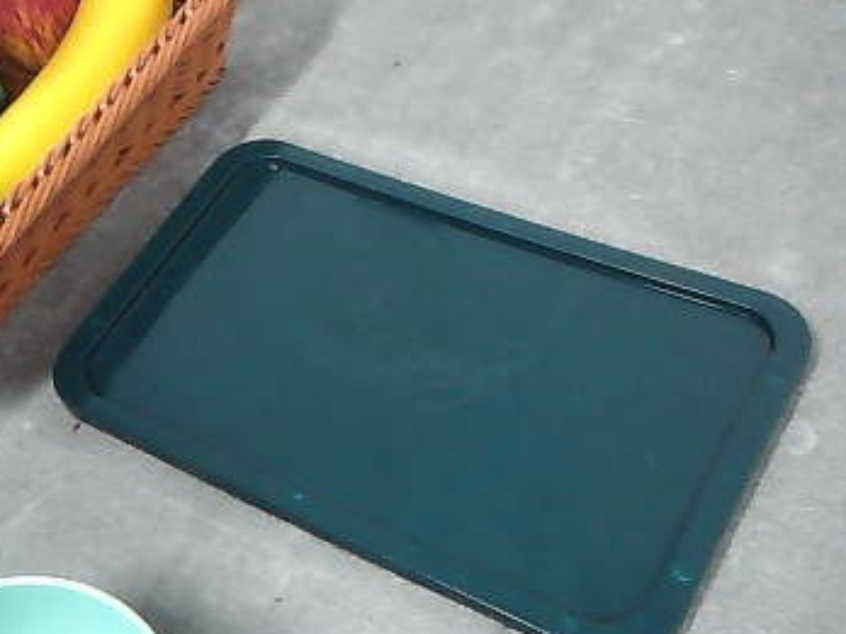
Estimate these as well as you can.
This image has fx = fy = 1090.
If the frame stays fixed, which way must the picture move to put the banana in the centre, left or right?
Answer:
right
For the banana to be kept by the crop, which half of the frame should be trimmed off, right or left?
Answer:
right
